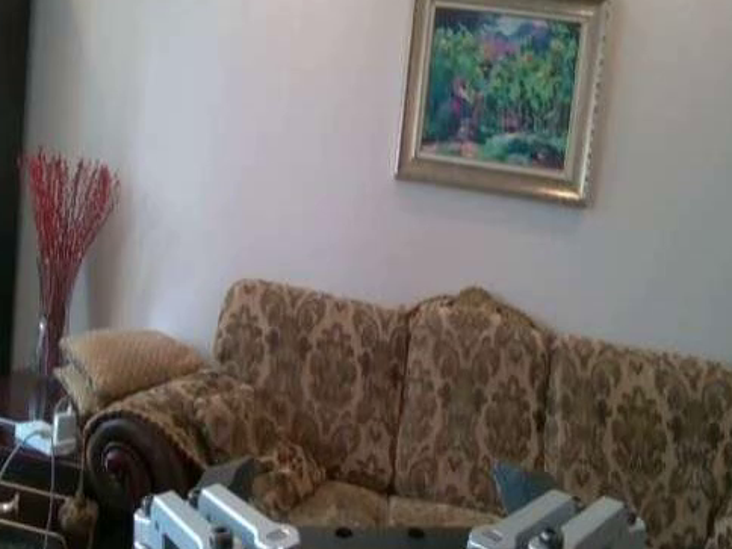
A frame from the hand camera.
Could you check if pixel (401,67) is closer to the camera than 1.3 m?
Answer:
No
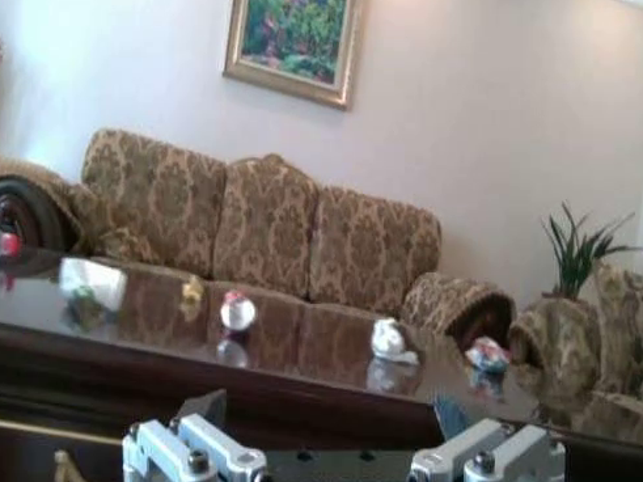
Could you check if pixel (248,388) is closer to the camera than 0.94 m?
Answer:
Yes
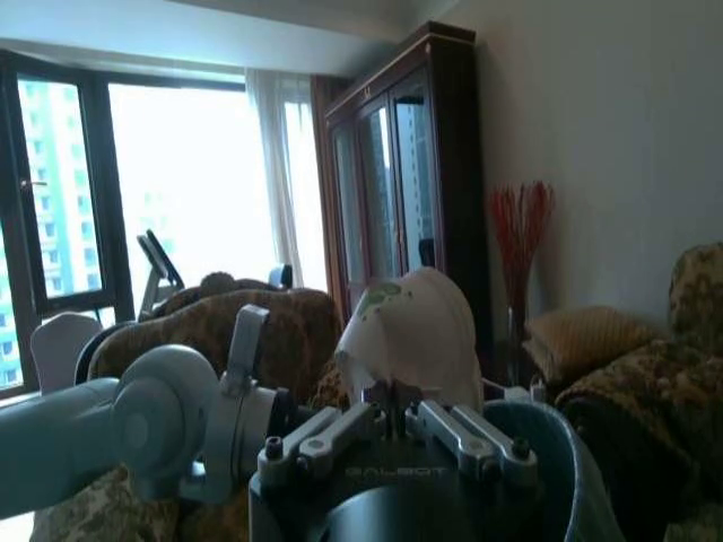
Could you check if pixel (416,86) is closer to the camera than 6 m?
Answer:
Yes
